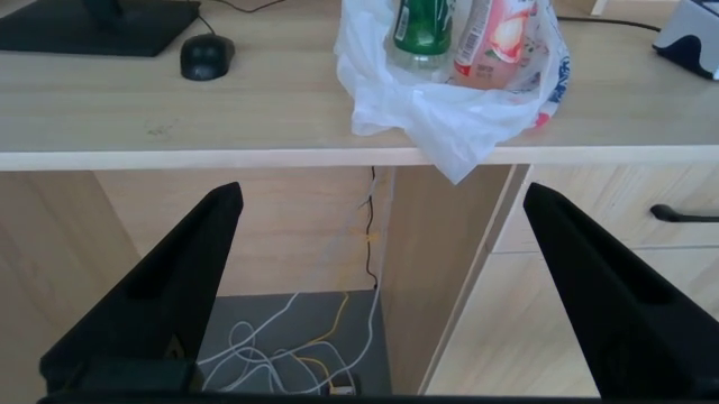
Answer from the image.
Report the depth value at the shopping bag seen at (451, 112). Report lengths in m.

0.274m

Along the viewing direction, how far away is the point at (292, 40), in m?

0.476m

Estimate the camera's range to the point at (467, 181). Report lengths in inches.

18.1in

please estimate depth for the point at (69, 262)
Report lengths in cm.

76.1cm

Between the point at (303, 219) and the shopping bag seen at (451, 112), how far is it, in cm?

75.0cm

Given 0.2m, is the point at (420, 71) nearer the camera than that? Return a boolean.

false

